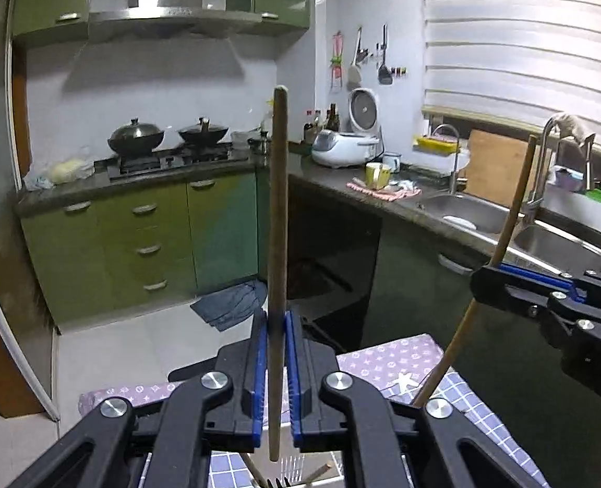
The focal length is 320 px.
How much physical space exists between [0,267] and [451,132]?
6.733 ft

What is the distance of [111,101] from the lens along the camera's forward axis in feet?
5.077

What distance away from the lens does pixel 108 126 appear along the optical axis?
159.3cm

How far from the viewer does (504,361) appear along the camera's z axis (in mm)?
739

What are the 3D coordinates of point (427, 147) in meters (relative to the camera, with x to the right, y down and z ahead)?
(0.620, -0.461, 1.428)

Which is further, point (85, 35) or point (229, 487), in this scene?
point (85, 35)

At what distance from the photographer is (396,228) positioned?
101.5 centimetres

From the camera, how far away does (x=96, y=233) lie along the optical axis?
1.333 meters

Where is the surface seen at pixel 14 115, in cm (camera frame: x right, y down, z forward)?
(-147.5, -67.8, 107.2)

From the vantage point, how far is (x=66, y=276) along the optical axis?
51.52 inches

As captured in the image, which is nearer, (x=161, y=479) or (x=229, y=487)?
(x=161, y=479)

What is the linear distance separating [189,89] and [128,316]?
1.456 metres

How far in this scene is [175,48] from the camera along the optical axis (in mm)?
1641

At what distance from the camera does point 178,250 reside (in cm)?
164.0

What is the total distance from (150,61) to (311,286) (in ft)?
5.394

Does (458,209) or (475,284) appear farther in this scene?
(458,209)

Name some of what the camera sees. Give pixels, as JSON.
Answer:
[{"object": "brown wooden chopstick", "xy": [278, 264]}]

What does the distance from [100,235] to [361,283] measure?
123.1 centimetres
